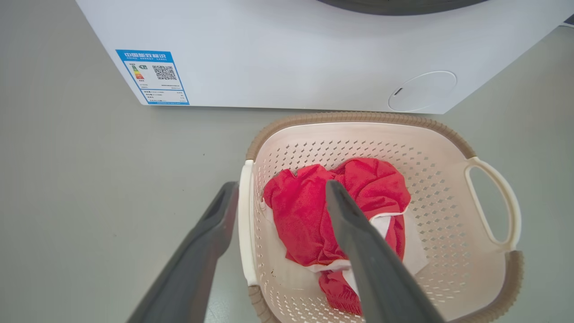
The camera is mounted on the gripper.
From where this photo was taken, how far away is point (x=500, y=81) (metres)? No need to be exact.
0.57 metres
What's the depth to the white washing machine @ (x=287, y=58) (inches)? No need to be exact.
12 inches
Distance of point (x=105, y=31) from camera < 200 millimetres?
No
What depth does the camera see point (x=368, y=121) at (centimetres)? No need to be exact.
29 centimetres
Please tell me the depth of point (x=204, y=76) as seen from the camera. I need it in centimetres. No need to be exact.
32 centimetres
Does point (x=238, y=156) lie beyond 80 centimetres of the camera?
No
